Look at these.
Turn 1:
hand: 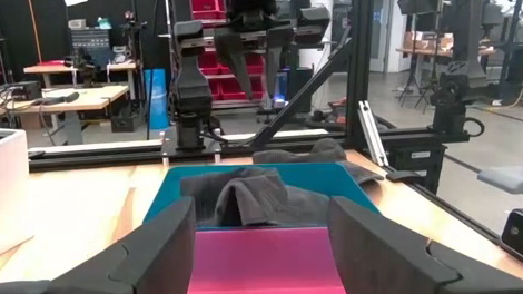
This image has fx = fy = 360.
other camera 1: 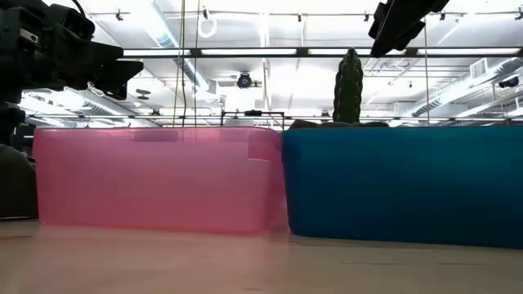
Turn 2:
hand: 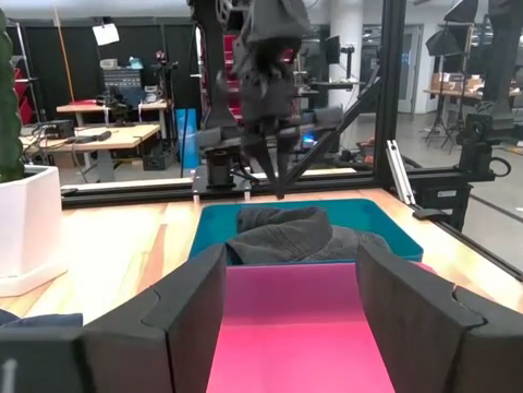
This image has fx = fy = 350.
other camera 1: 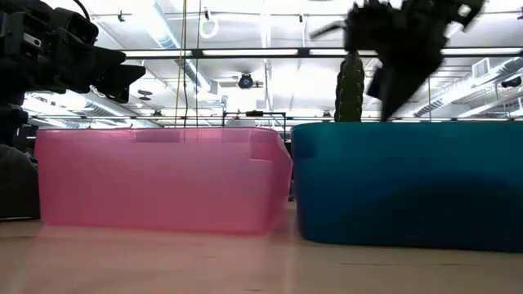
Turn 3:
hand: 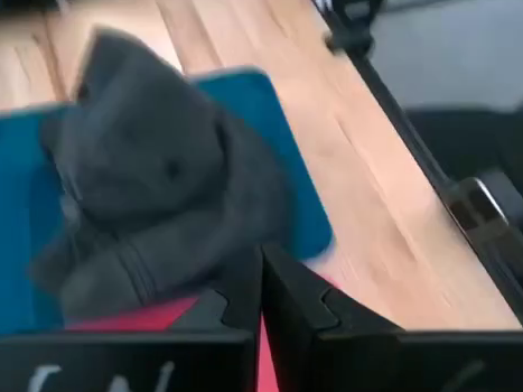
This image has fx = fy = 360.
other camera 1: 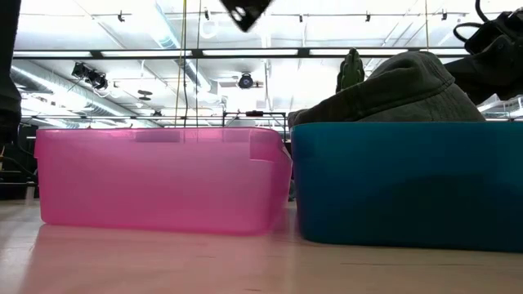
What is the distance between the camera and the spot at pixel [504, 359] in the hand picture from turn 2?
roughly 50 millimetres

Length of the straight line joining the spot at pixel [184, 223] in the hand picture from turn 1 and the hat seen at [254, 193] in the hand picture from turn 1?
roughly 296 millimetres

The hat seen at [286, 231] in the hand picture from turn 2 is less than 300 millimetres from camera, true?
no

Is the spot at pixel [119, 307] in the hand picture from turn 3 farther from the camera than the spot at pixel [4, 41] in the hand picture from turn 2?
no

